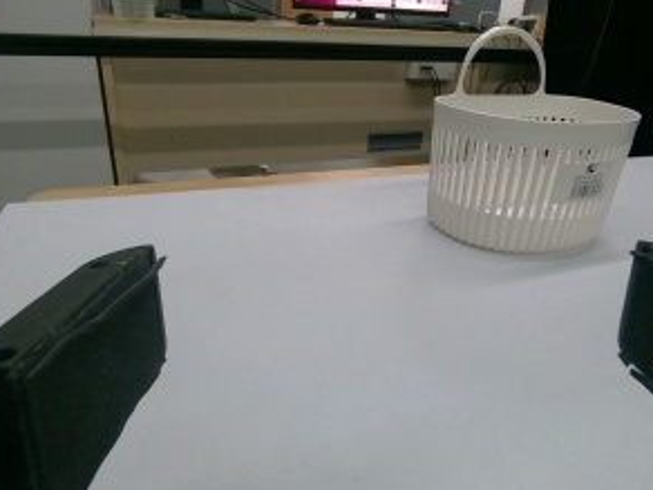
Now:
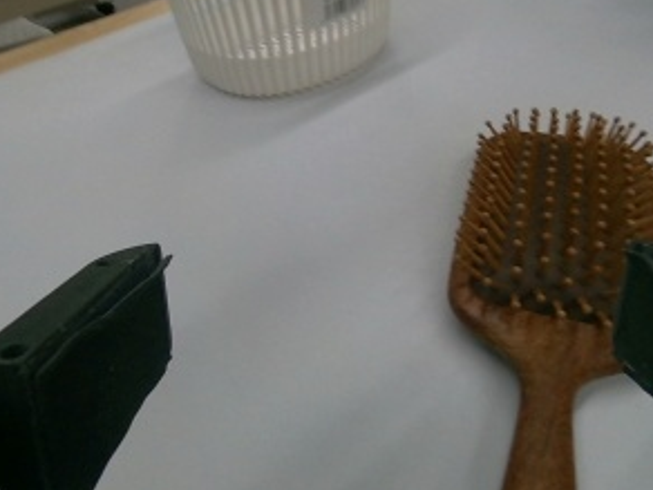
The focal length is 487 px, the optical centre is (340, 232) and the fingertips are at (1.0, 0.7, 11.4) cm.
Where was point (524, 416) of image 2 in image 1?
out of view
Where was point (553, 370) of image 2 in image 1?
out of view
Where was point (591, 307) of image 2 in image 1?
out of view
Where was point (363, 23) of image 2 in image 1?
[593, 211]
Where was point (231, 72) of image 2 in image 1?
[471, 223]
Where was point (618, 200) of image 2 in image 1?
out of view
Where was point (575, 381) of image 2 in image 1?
out of view
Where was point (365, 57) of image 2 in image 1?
[585, 240]
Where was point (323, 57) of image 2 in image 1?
[555, 228]
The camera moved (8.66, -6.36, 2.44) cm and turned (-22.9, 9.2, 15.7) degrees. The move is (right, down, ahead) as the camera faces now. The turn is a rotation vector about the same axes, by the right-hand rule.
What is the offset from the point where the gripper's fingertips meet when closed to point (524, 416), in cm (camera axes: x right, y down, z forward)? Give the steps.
Same point in image 1: out of view, so can't triangulate
Depth ≈ 15.9 cm
Right of the camera = (x − centre x) × depth ÷ focal length = (524 − 340) × 15.9 ÷ 487 = 6.0 cm
Down from the camera = (y − centre y) × depth ÷ focal length = (416 − 232) × 15.9 ÷ 487 = 6.0 cm
Offset = (right, down, depth) − fingertips = (6.0, 6.0, 15.9) − (1.0, 0.7, 11.4) = (5.0, 5.3, 4.5) cm
Would the fingertips close on that exact spot? no
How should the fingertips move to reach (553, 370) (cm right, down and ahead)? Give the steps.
Same point in image 1: out of view, so can't triangulate
Depth ≈ 16.8 cm
Right of the camera = (x − centre x) × depth ÷ focal length = (553 − 340) × 16.8 ÷ 487 = 7.3 cm
Down from the camera = (y − centre y) × depth ÷ focal length = (370 − 232) × 16.8 ÷ 487 = 4.8 cm
Offset = (right, down, depth) − fingertips = (7.3, 4.8, 16.8) − (1.0, 0.7, 11.4) = (6.3, 4.1, 5.4) cm
Would the fingertips close on that exact spot? no
